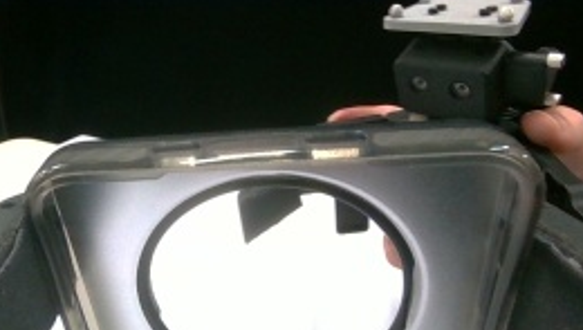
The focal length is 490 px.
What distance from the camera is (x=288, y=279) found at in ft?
0.279

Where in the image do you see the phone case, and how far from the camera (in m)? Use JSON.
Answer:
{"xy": [281, 292], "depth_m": 0.086}

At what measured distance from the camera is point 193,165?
0.072m

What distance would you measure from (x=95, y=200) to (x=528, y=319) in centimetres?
7.1

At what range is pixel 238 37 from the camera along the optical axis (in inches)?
50.21

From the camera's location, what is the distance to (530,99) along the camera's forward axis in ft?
0.738

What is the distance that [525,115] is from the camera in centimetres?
22.9

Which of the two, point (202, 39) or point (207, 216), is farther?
point (202, 39)

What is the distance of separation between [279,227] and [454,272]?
0.091 feet

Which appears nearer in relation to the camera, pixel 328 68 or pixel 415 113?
pixel 415 113

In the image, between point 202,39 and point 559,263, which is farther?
point 202,39

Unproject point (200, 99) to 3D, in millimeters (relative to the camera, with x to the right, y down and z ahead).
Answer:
(-257, -182, 1352)

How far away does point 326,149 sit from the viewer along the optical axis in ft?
0.241

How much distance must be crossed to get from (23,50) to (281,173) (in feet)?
5.221

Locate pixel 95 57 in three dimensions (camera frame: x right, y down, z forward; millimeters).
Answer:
(-584, -322, 1390)

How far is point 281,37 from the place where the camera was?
1248mm

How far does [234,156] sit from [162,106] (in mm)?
1375

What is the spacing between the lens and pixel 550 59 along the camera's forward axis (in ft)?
0.703
